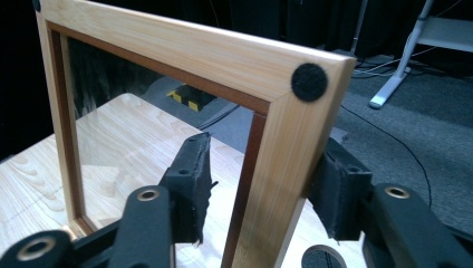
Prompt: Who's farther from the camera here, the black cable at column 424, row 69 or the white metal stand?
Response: The black cable.

